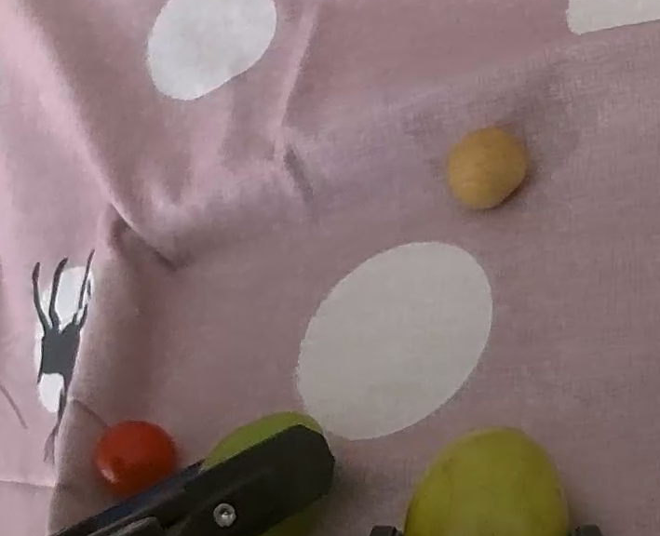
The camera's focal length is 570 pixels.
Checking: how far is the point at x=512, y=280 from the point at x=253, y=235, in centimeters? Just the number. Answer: 12
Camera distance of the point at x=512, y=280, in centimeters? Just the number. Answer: 17
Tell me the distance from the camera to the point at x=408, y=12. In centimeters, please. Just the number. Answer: 24
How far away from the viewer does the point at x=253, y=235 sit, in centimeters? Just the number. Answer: 24
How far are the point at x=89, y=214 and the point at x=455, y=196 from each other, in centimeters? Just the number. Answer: 19
